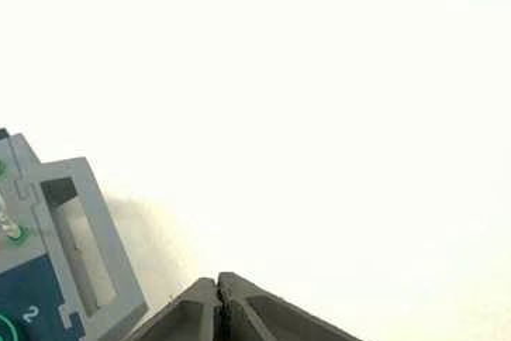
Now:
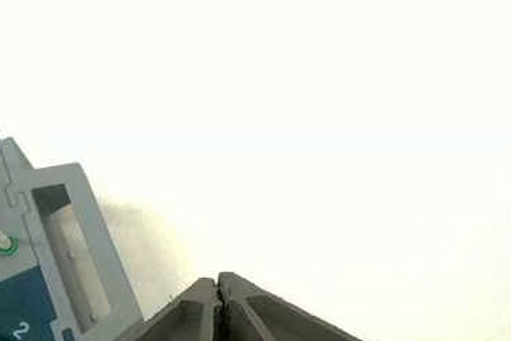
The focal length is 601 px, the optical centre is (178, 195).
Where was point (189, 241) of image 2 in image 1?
[190, 232]
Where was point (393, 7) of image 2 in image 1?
[386, 11]
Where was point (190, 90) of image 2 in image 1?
[191, 90]
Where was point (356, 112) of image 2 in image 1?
[350, 111]
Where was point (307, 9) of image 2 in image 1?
[303, 12]
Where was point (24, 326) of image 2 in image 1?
[34, 310]
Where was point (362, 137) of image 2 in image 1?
[355, 135]
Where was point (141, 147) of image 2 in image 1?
[144, 144]
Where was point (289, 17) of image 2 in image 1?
[286, 20]
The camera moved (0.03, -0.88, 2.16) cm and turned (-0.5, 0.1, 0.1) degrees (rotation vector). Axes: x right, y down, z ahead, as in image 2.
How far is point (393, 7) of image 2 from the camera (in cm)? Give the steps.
In image 1: (386, 11)
Lens distortion: small
Corrected for the turn = (386, 11) rotated by (0.5, -0.1, -0.1) degrees = (385, 5)
Shift in x = 385 - 393 = -8 px, too small to triangulate
Depth: about 53.6 cm
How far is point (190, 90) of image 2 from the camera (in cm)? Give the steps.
In image 1: (191, 90)
Lens distortion: small
Corrected for the turn = (191, 90) rotated by (0.5, -0.1, -0.1) degrees = (190, 85)
Shift in y = 85 - 90 = -5 px, too small to triangulate
Depth: about 52.1 cm
